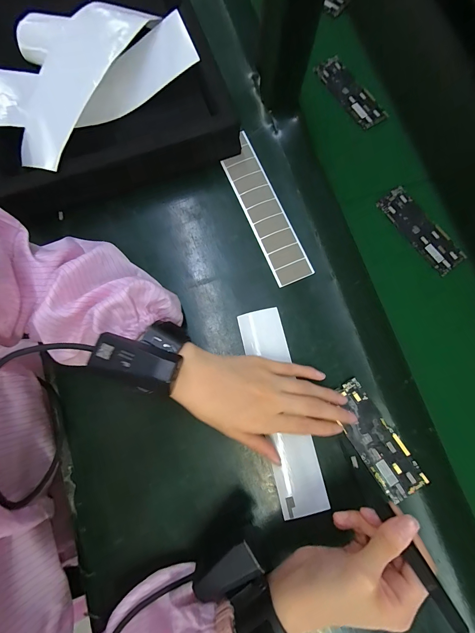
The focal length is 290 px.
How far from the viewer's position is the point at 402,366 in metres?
0.319

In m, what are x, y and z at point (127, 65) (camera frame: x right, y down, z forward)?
(-0.143, -0.327, 0.375)

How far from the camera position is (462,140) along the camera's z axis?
53.1 centimetres

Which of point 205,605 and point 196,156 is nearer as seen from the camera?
point 205,605

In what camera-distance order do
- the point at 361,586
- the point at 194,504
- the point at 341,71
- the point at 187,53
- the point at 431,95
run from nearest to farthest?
the point at 361,586, the point at 194,504, the point at 187,53, the point at 341,71, the point at 431,95

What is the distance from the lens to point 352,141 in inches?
15.31

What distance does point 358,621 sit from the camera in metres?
0.216

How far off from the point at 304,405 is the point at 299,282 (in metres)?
0.142

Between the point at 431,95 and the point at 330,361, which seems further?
the point at 431,95

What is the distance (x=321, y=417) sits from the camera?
283mm

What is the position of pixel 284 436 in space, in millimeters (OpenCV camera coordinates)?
(51, 130, 312)

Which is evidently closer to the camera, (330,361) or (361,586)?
(361,586)

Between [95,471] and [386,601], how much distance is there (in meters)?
0.278

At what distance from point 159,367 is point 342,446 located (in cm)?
22.1

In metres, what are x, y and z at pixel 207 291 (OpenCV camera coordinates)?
(-0.036, -0.030, 0.343)

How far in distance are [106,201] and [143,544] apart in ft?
1.301

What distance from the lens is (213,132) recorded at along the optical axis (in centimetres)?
33.0

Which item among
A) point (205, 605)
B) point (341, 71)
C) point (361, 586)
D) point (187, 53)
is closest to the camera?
point (361, 586)

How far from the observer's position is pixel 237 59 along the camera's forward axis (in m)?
0.432

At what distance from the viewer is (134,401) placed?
32.1 centimetres

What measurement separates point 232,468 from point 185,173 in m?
0.356

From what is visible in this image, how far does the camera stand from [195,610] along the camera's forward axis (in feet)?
0.796

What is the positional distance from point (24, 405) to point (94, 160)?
26.6 cm
